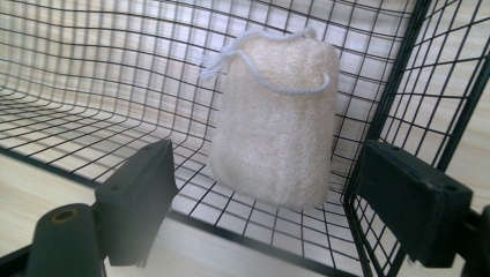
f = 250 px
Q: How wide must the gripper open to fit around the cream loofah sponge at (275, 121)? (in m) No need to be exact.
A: 0.06 m.
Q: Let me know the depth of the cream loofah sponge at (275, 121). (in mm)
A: 108 mm.
